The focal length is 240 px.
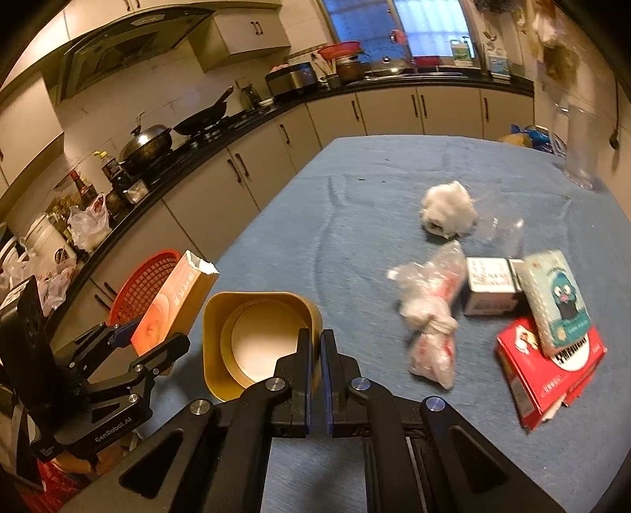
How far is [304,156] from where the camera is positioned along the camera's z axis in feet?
4.687

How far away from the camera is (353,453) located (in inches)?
5.25

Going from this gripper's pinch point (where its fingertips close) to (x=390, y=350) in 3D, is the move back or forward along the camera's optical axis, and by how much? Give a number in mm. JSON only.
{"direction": "forward", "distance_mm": 52}

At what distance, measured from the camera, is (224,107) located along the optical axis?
1.004 metres

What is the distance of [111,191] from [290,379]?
1.174m

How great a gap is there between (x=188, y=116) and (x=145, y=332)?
1609 millimetres

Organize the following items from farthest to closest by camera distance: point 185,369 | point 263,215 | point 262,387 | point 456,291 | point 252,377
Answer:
1. point 263,215
2. point 185,369
3. point 456,291
4. point 252,377
5. point 262,387

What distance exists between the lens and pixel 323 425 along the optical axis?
15.3 cm

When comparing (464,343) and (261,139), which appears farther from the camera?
(261,139)

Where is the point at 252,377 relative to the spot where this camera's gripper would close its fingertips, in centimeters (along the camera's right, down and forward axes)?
(-3.7, 2.9, 0.7)

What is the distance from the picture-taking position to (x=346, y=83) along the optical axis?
1204 mm

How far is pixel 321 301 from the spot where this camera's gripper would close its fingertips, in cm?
10.7

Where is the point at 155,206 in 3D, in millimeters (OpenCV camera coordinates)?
(-567, -240, 727)

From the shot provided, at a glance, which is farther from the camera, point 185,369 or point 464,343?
point 185,369

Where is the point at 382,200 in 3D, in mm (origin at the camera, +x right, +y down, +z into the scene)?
(99, -101, 320)

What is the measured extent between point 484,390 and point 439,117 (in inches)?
56.43

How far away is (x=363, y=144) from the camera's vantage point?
48.7 centimetres

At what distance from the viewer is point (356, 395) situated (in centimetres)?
7.0

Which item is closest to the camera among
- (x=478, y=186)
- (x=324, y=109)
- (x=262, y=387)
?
(x=262, y=387)

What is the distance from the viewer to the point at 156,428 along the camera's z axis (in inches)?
6.89

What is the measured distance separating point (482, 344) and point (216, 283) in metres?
0.308

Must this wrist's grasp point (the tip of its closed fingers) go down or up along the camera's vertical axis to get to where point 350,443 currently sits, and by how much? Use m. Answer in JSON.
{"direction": "down", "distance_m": 0.085}

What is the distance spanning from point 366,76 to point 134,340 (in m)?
2.019

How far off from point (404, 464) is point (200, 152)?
3.618 feet

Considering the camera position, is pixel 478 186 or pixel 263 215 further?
pixel 263 215

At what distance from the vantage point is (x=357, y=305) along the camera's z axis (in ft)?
0.722

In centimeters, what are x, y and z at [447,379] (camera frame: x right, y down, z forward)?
(9.3, 7.4, 13.5)
